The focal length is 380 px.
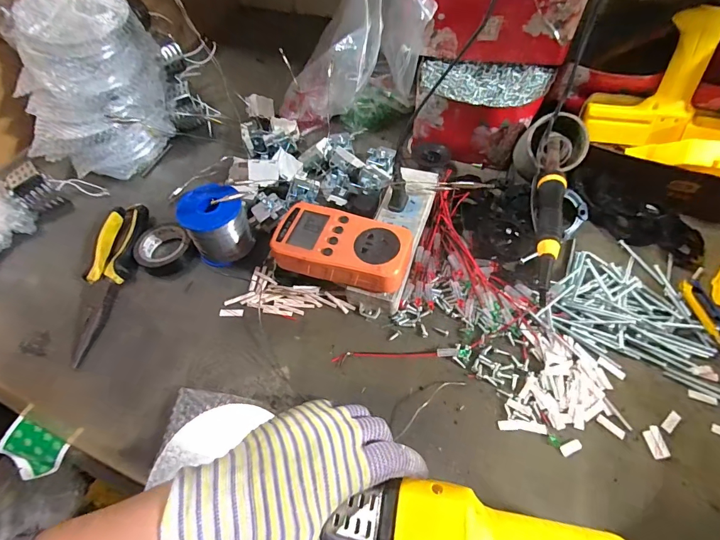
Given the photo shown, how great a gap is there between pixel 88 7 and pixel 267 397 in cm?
50.6

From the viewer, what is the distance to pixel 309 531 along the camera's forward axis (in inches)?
9.11

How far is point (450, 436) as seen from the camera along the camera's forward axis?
31.9 centimetres

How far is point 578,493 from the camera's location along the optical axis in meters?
0.290

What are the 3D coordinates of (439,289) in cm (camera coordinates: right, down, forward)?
(8.3, 2.1, 39.7)

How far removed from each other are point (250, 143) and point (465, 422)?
435mm

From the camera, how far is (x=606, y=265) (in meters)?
0.397

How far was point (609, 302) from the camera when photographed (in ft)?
1.217

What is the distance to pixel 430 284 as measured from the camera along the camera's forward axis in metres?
0.391

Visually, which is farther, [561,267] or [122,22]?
[122,22]

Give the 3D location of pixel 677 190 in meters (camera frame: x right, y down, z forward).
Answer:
(0.357, -0.089, 0.429)

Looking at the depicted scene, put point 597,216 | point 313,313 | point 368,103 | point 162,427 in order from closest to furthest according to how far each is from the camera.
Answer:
point 162,427, point 313,313, point 597,216, point 368,103

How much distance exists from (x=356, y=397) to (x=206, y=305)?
18.5cm

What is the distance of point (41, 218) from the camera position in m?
0.482

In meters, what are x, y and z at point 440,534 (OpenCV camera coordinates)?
(0.050, 0.164, 0.236)

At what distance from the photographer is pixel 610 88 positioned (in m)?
0.483

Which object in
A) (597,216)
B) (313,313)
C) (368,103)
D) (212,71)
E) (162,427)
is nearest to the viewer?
(162,427)

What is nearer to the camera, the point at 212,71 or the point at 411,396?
the point at 411,396

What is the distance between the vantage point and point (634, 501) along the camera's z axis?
0.289 meters

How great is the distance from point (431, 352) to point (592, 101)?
389 millimetres

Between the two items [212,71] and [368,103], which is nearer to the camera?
[368,103]

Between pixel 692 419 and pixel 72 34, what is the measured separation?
0.727 meters

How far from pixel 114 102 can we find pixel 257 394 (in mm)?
411
